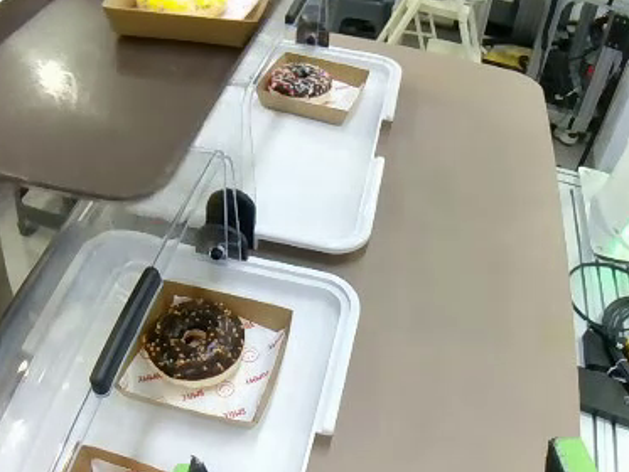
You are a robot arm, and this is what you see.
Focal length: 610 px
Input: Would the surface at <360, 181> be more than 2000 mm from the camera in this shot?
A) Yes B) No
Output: B
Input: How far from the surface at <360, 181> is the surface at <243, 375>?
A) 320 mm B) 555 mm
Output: A
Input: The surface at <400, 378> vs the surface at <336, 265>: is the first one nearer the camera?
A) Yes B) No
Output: A
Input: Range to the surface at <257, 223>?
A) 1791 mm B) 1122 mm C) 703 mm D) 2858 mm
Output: C
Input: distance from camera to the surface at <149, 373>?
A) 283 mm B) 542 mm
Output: B
